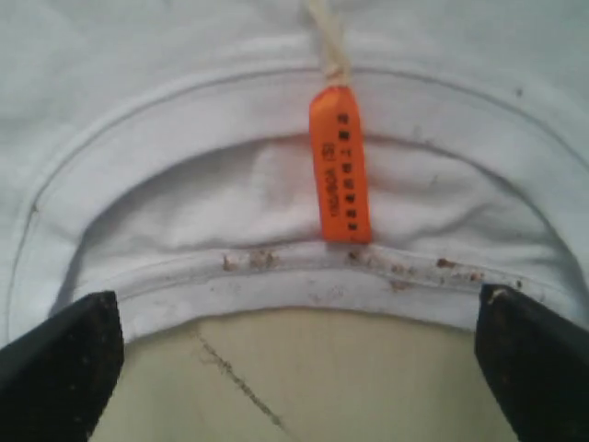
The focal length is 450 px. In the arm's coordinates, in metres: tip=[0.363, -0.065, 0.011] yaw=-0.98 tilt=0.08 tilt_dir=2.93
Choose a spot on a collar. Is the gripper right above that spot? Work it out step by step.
Collar: at (276, 267)
Going straight down, the gripper lands at: (302, 270)
Error right in the picture ≈ -0.008 m
Error up in the picture ≈ 0.001 m
Picture right, in the arm's axes = (cos(yaw), sin(yaw)) = (cos(-0.98), sin(-0.98)) = (0.557, -0.830)
Picture up, in the arm's axes = (-sin(yaw), cos(yaw)) = (0.830, 0.557)
Move = error right × picture right + error up × picture up = -0.008 × (0.557, -0.830) + 0.001 × (0.830, 0.557) = (-0.004, 0.007) m
New position = tip + move = (0.363, -0.065) + (-0.004, 0.007) = (0.359, -0.058) m
Distance to move = √((-0.004)² + 0.007²) = 0.008 m
Lined up (within 0.02 m)? 0.008 < 0.02, so yes
